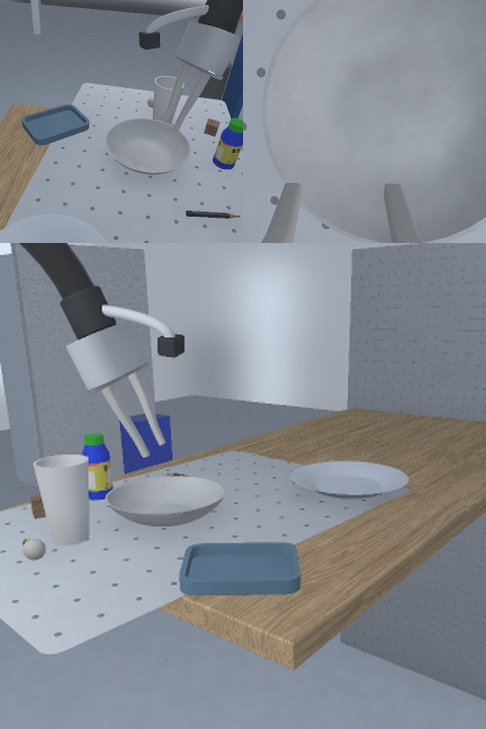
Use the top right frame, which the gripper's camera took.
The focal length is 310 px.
(1) Need the farther of the spot at pixel <335, 108> and the spot at pixel <294, 27> from the camera.
Solution: The spot at pixel <335, 108> is the farther one.
(2) Let me know the depth of the spot at pixel <300, 235>. A rough figure will do.
Solution: Depth: 25 centimetres.
(3) I'd like the distance from the camera to the spot at pixel <294, 157>. A rough figure will do.
Solution: 21 centimetres, roughly.
(4) which is deeper the spot at pixel <468, 185> or the spot at pixel <269, 175>
Solution: The spot at pixel <269, 175>, it's more distant.
(5) Quick one: depth of the spot at pixel <368, 188>? A rough figure will do.
Solution: Looks like 22 centimetres.
(6) How far is the spot at pixel <294, 27> away from the spot at pixel <468, 185>? A rough figure will do.
Solution: Estimated: 15 centimetres.
